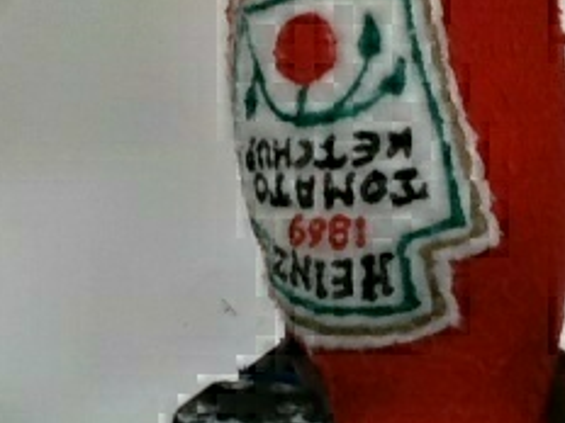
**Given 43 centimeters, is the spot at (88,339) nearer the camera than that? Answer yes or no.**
yes

